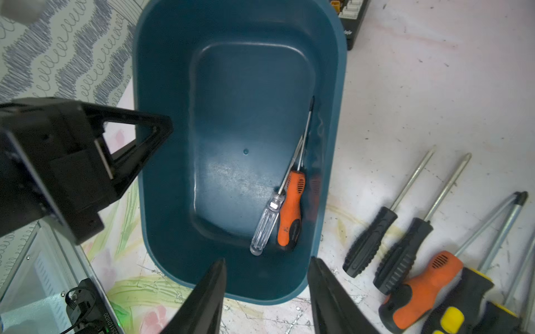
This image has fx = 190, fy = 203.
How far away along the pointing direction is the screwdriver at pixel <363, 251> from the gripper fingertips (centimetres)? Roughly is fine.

7cm

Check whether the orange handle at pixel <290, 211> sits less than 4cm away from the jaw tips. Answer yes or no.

no

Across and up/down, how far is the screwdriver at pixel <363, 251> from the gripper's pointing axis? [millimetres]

right: 97mm, down: 68mm

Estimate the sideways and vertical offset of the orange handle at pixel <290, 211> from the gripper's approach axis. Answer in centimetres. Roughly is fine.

right: 3cm, down: 4cm

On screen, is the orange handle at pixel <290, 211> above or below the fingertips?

above

